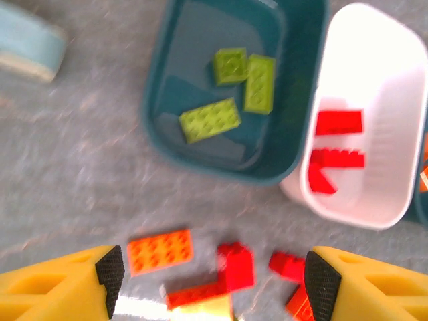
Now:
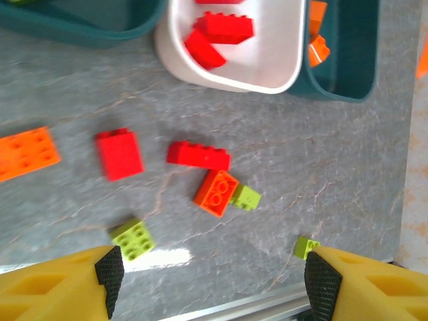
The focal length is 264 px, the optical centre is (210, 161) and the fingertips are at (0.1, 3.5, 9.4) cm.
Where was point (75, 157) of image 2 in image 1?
[202, 255]
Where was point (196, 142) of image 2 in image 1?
[296, 254]
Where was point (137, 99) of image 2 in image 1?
[255, 212]
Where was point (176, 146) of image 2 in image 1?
[278, 255]
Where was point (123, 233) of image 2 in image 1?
out of view
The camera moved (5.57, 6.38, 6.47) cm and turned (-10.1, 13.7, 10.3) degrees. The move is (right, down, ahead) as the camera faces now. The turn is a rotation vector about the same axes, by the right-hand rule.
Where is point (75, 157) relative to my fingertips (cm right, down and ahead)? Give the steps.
Same point in image 1: (202, 255)
Lens distortion: small
With the camera's turn undone = (202, 255) rotated by (10.1, -13.7, -10.3) degrees = (152, 213)
Disparity in x = 152 - 75 = 77 px
Pixels from centre = 152 - 210 = -58 px
Depth = (focal length * move right - pixels from centre * move ahead) / disparity = (264 * 5.57 - (-58) * 6.47) / 77 = (1470.48 - (-375.26)) / 77 = 1845.74 / 77 = 24.0 cm
Right of the camera = (x - centre x) * depth / focal length = (75 - 210) * 24.0 / 264 = -12.3 cm
Down from the camera = (y - centre y) * depth / focal length = (157 - 161) * 24.0 / 264 = -0.4 cm
Offset = (right, down, depth) - fingertips = (-12.3, -0.4, 24.0) - (0.1, 3.5, 9.4) = (-12.4, -3.9, 14.6) cm
Is that point where the fingertips would close? no
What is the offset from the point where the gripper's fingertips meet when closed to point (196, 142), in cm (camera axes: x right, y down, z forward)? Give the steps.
Same point in image 1: (296, 254)
Lens distortion: small
With the camera's turn undone = (296, 254) rotated by (10.1, -13.7, -10.3) degrees = (238, 191)
Disparity in y = 191 - 142 = 49 px
Pixels from centre = 191 - 161 = 30 px
Depth = (focal length * move down - pixels from centre * move ahead) / disparity = (264 * 6.38 - 30 * 6.47) / 49 = (1684.32 - 194.1) / 49 = 1490.22 / 49 = 30.4 cm
Right of the camera = (x - centre x) * depth / focal length = (196 - 210) * 30.4 / 264 = -1.6 cm
Down from the camera = (y - centre y) * depth / focal length = (142 - 161) * 30.4 / 264 = -2.2 cm
Offset = (right, down, depth) - fingertips = (-1.6, -2.2, 30.4) - (0.1, 3.5, 9.4) = (-1.7, -5.7, 21.0) cm
Is that point where the fingertips would close? no
